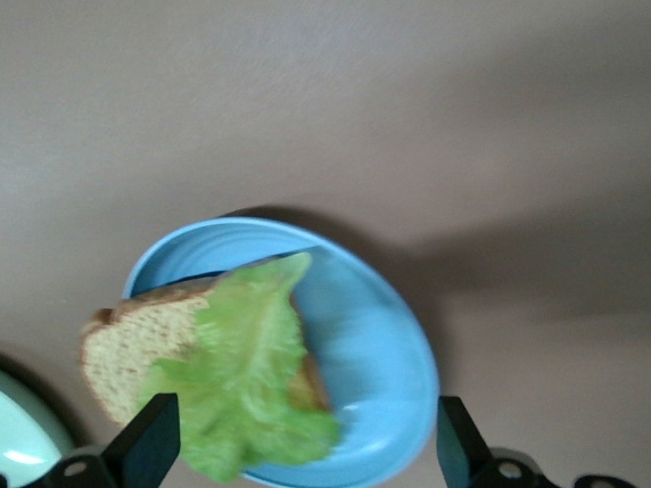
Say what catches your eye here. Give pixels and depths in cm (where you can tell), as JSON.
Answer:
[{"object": "blue plate", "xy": [375, 336], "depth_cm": 24.2}, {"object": "pale green plate", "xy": [3, 438]}, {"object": "ruffled green lettuce leaf", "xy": [242, 387], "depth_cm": 23.6}]

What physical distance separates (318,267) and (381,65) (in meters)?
0.106

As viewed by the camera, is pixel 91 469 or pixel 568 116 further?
pixel 568 116

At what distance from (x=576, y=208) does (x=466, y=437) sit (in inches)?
4.75

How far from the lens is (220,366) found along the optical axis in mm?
235

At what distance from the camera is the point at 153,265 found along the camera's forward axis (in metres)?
0.266

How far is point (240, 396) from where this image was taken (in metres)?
0.237

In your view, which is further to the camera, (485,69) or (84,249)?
(84,249)

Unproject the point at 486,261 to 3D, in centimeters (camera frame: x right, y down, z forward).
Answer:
(7.8, 0.8, 21.1)

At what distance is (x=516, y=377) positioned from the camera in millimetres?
231

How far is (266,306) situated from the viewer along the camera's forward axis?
22.7 cm

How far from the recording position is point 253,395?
0.237 metres

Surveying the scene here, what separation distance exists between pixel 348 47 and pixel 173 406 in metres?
0.159

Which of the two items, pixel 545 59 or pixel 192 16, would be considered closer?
pixel 545 59

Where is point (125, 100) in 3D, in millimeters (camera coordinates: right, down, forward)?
(-108, -77, 240)

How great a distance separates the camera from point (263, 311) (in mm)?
228

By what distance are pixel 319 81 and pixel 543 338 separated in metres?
0.167

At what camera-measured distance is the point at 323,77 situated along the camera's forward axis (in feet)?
0.658
